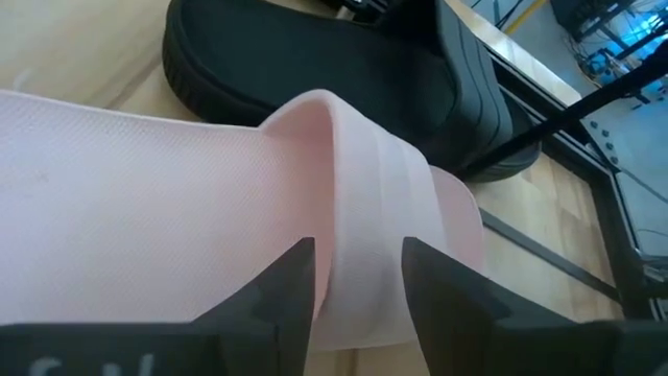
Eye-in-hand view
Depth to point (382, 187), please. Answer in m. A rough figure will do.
approx. 0.13 m

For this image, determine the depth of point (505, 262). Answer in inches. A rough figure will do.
approx. 9 in

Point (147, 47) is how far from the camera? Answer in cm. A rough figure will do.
approx. 16 cm

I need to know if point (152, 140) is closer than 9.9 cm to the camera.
no

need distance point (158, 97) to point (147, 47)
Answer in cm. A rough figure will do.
approx. 3 cm

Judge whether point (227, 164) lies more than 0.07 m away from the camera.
yes

